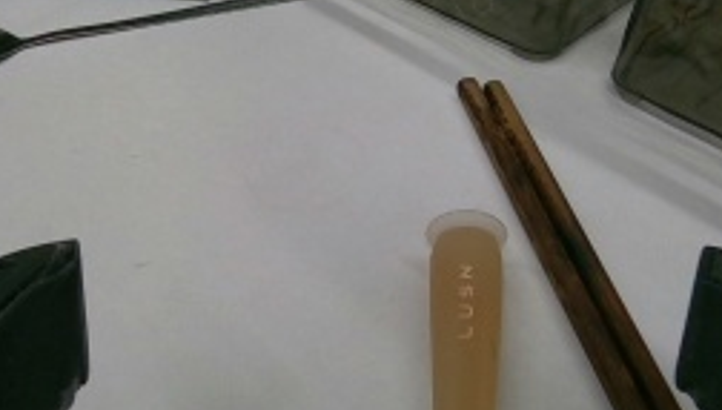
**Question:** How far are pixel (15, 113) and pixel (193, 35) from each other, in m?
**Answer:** 0.076 metres.

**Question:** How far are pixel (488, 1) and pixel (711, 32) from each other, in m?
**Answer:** 0.076 metres.

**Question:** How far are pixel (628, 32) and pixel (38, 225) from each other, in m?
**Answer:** 0.195 metres.

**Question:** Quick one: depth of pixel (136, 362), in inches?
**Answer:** 6.1 inches.

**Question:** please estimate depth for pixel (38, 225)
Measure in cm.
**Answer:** 18.8 centimetres.

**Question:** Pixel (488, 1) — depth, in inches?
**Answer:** 9.1 inches.

